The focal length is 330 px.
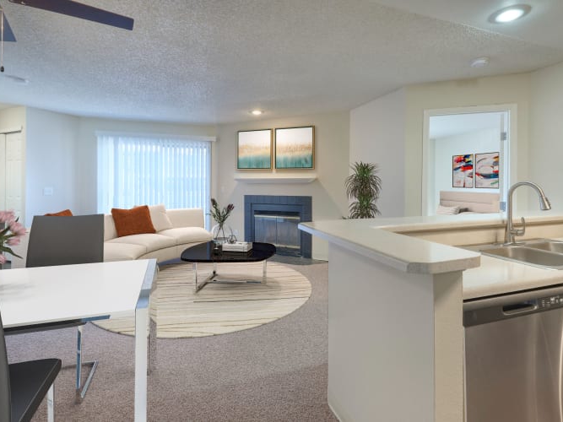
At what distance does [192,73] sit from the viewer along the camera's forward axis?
3.68m

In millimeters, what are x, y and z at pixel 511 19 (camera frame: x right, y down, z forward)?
(1657, -1380, 2376)

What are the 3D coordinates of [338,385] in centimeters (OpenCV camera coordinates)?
(28, 88, 167)

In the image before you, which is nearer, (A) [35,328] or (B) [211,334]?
(A) [35,328]

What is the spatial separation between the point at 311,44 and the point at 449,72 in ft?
5.52

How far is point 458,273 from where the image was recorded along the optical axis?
100 centimetres

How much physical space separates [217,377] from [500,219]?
77.8 inches

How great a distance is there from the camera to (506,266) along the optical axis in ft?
4.55

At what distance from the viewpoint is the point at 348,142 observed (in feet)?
18.1

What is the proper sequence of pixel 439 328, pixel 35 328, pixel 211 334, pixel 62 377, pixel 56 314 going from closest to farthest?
1. pixel 439 328
2. pixel 56 314
3. pixel 35 328
4. pixel 62 377
5. pixel 211 334

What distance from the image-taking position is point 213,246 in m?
4.39

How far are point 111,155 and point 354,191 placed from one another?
14.9 feet

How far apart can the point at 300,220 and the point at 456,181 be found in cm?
413

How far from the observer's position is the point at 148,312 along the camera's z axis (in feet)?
4.34

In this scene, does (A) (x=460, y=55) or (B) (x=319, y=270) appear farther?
(B) (x=319, y=270)

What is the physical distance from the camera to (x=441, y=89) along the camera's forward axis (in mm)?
3905

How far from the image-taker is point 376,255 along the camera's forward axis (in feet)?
3.46

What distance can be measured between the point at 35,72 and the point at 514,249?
4785 mm

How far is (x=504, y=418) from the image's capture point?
3.69ft

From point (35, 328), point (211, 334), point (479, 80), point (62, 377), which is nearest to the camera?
point (35, 328)

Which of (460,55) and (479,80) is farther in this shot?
(479,80)

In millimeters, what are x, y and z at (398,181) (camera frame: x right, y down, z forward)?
(1488, -369, 4198)

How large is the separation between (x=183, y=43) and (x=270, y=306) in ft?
8.41
